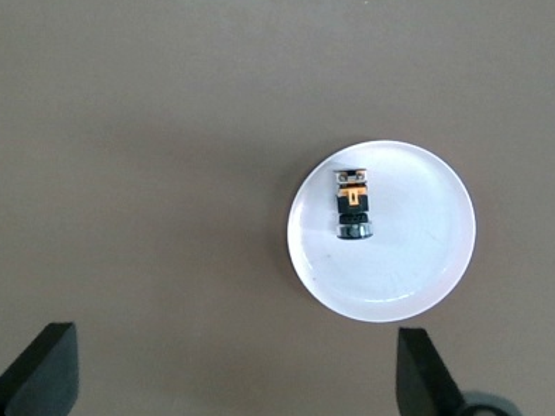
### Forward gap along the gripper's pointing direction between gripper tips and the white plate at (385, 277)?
About 0.382m along the axis.

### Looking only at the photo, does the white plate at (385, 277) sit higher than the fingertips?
Yes.

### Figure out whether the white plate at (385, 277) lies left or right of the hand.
That's right.

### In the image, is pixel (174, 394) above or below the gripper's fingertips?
Pixel (174, 394) appears below the gripper's fingertips in the image.

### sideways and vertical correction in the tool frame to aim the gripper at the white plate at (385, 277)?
Move the gripper 0.124m right and 0.124m down.

